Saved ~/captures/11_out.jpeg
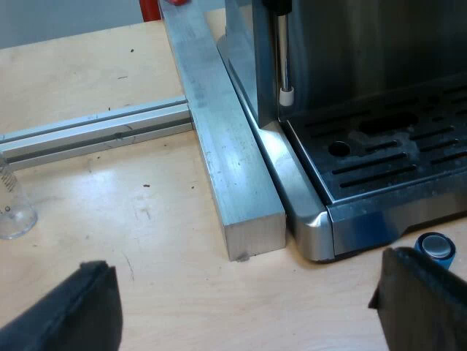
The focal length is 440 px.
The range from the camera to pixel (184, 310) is 36.0 centimetres.
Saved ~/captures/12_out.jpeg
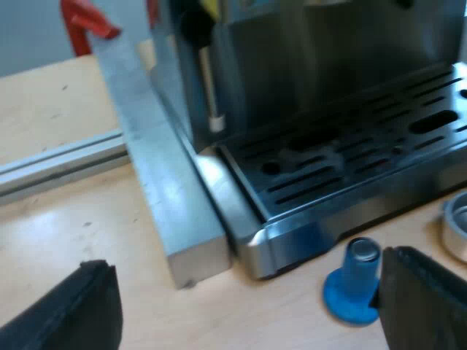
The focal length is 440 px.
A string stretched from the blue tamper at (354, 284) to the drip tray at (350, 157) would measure 12.6 centimetres.
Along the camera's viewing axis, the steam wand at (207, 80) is 38.0 centimetres out.
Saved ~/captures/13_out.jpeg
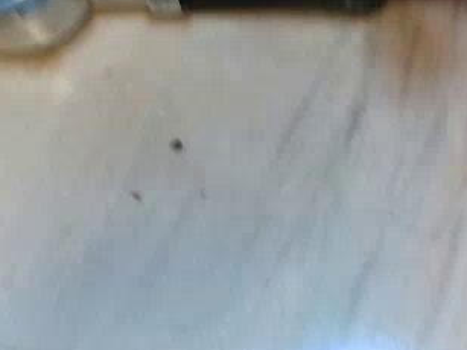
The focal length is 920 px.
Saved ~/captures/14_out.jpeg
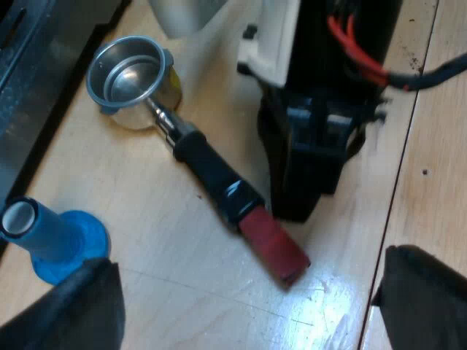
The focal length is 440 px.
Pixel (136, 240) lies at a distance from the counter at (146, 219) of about 1.7 centimetres.
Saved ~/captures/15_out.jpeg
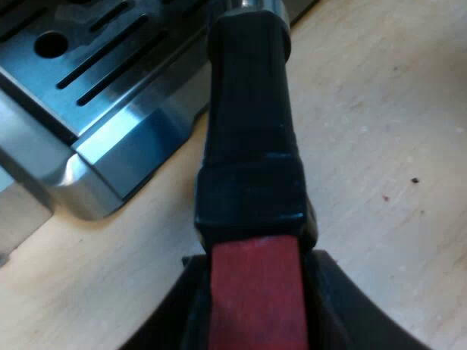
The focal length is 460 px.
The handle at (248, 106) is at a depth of 12.0 centimetres.
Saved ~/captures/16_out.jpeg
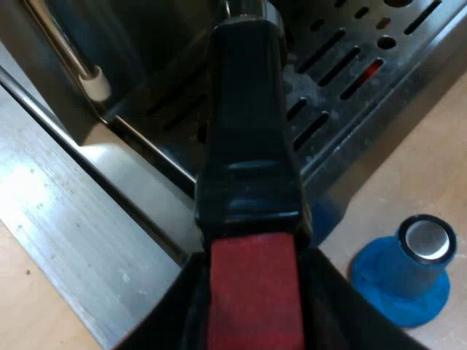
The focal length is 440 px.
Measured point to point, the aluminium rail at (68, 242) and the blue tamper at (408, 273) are 16.9 centimetres apart.
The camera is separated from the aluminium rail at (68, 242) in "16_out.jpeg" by 23.3 centimetres.
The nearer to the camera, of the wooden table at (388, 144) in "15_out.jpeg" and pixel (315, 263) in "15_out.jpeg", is pixel (315, 263) in "15_out.jpeg".
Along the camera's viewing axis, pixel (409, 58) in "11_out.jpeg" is 41.2 centimetres out.
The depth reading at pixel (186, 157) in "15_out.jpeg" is 29.2 centimetres.
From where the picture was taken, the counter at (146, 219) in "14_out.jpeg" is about 30.7 centimetres away.
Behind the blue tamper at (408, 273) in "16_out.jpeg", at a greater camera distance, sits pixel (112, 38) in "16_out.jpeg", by 3.2 centimetres.
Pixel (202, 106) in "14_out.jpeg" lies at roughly 33.8 centimetres from the camera.
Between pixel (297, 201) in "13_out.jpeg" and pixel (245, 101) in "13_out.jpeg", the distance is 4.2 centimetres.
